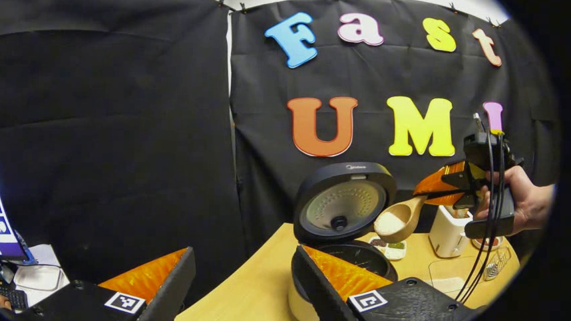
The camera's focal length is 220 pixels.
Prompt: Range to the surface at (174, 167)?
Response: 78.9 cm.

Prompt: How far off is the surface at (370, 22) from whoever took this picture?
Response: 83.0 cm.

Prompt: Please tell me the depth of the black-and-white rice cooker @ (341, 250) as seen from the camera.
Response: 45.3 cm.

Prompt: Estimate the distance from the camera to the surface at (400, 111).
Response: 86.8 cm.

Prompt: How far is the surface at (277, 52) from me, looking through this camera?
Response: 97.5 cm.

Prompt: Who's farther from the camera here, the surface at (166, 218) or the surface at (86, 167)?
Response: The surface at (166, 218).

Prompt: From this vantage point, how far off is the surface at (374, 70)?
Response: 87.4 cm.

